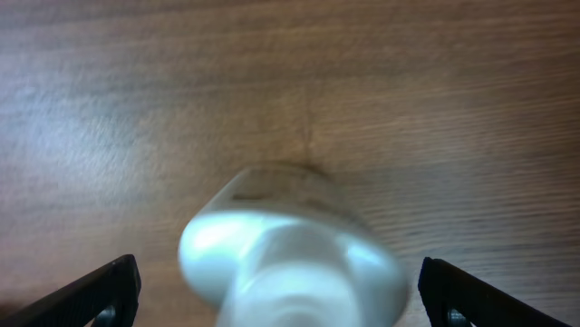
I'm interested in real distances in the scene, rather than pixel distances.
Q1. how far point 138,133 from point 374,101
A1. 13.3 cm

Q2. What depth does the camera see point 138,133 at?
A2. 16.4 cm

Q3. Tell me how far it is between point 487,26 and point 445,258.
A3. 13.2 cm

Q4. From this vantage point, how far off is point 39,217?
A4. 16.9 cm

